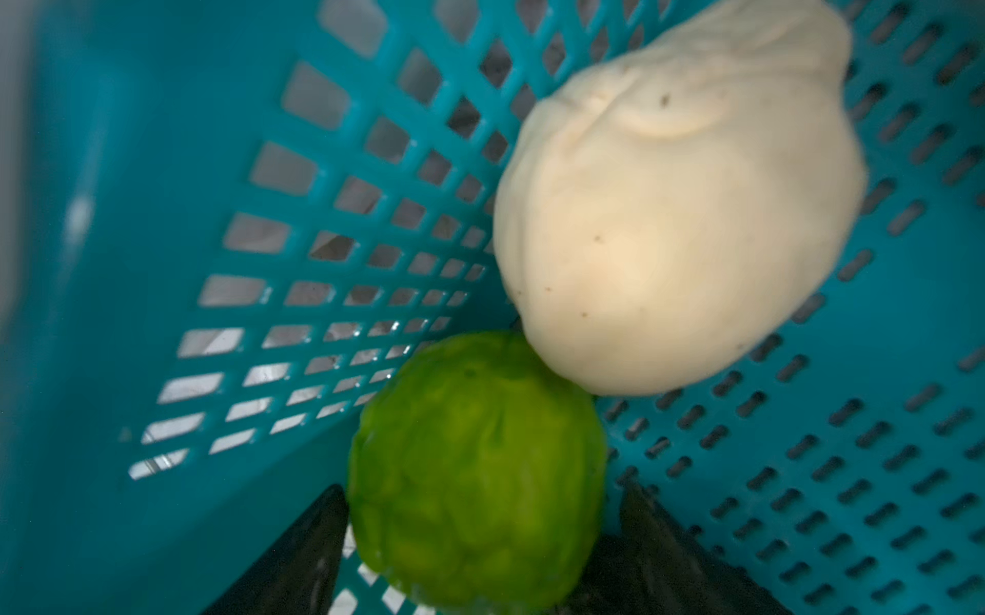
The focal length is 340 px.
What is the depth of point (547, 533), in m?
0.076
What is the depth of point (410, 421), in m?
0.082
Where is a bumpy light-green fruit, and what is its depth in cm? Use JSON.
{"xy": [477, 457], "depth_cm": 7.5}
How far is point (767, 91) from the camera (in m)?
0.054
